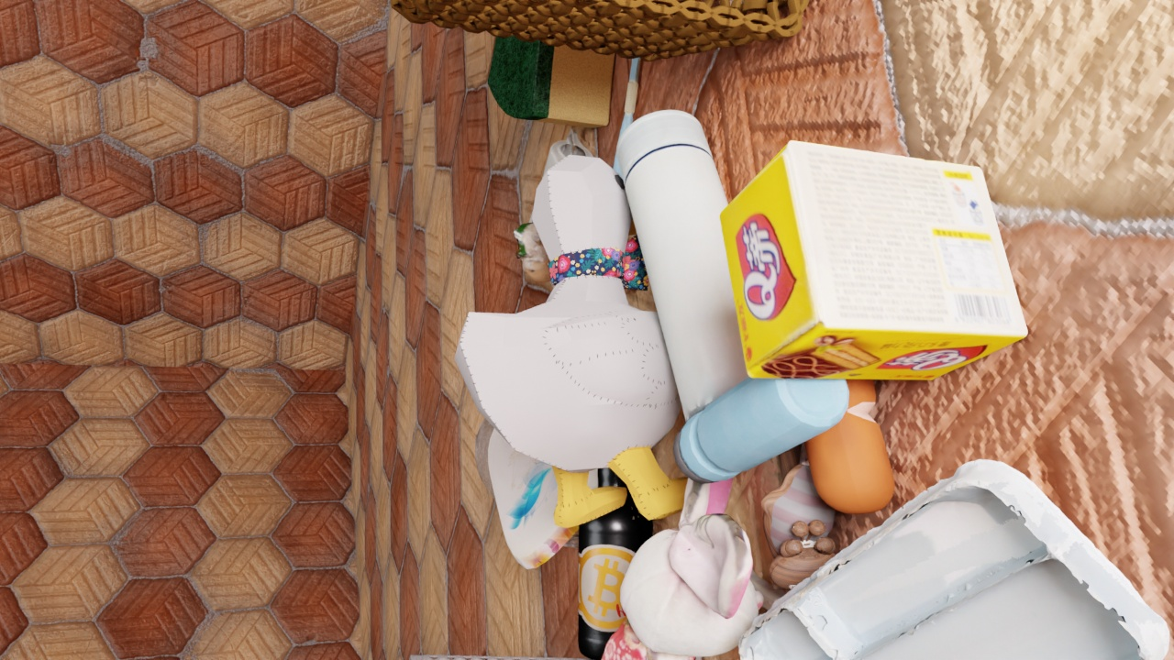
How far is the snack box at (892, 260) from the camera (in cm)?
36.7
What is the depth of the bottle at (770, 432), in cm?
43.3
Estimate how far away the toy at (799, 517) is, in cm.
46.2
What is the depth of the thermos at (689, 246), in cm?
55.4
